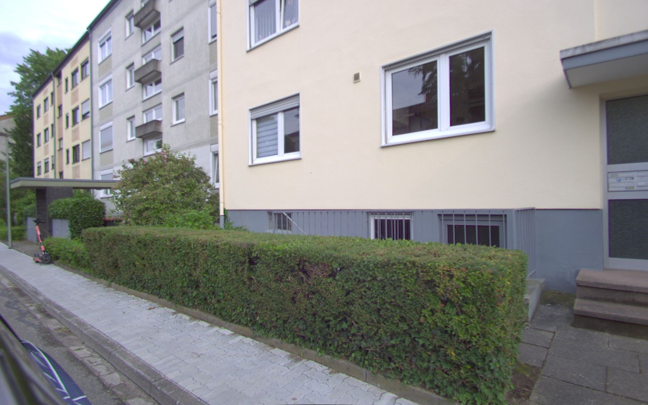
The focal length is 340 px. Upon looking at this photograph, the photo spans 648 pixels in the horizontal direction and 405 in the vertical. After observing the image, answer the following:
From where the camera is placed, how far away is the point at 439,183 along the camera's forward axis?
5.18 metres

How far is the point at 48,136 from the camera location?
3034 centimetres

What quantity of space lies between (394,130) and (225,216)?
5109 millimetres

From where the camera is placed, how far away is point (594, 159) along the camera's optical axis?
397 centimetres

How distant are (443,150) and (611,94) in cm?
201

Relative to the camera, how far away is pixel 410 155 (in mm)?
5480

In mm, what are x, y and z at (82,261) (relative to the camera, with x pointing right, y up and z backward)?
(-5359, -1314, -7631)

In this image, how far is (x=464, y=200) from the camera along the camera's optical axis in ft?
16.2

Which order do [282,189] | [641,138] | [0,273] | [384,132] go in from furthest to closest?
[0,273] > [282,189] > [384,132] > [641,138]

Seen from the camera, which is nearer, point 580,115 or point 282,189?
point 580,115

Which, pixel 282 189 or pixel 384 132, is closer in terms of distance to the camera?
pixel 384 132

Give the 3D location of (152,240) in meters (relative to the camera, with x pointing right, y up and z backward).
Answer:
(-2.42, -0.56, -4.88)

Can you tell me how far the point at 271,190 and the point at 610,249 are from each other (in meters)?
5.90

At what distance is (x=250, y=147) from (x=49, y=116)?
3225 cm

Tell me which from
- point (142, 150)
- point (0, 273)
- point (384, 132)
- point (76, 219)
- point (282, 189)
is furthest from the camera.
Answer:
point (142, 150)

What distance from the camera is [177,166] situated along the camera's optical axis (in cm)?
901

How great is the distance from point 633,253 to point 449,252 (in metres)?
2.09

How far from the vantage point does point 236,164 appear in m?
8.62

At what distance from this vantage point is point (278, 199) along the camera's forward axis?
7548 mm

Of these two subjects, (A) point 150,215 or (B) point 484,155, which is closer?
(B) point 484,155

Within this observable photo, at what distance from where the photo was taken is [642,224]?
3897mm

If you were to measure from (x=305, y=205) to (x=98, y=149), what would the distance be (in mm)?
20456

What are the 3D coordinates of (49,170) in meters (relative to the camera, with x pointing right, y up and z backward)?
(-24.22, 2.73, -30.30)
